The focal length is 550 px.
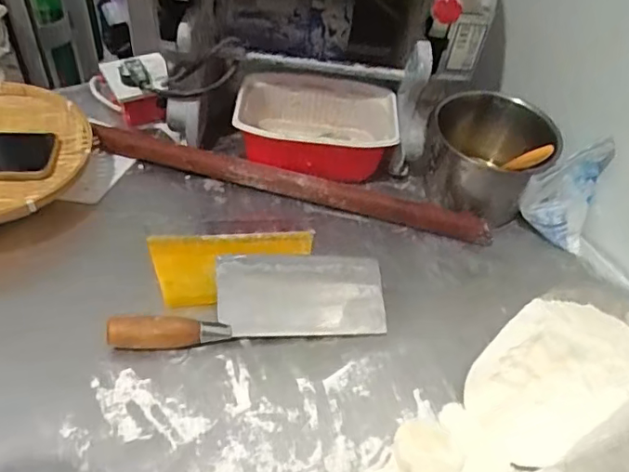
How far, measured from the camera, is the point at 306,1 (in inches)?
27.43

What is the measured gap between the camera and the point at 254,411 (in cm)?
51.3

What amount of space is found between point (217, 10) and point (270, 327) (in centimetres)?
42.8

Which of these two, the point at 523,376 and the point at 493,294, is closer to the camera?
the point at 523,376

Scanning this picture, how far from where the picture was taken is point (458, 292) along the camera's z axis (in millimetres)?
636

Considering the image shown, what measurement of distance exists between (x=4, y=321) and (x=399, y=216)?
1.529 ft

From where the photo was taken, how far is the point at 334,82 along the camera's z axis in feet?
2.435

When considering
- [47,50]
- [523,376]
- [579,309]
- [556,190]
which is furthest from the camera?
[47,50]

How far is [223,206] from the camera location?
69.4 centimetres

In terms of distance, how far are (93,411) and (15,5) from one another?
73.7 cm

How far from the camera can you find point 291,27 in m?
0.723

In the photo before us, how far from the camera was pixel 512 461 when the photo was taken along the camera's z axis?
50.0 cm

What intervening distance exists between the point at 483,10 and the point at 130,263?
470 millimetres

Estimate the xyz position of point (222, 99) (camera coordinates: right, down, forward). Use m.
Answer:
(-0.136, -0.201, 0.812)

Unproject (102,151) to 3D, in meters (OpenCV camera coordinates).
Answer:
(-0.276, -0.110, 0.718)

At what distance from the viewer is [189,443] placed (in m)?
0.490

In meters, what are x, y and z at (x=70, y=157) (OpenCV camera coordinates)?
(-0.298, -0.096, 0.670)

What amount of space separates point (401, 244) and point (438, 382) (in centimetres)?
18.8

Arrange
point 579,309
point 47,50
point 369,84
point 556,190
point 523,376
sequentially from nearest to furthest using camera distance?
point 523,376, point 579,309, point 556,190, point 369,84, point 47,50

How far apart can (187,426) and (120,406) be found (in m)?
0.065

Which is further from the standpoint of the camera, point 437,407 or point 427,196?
point 427,196

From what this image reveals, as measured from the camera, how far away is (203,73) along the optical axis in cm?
68.5
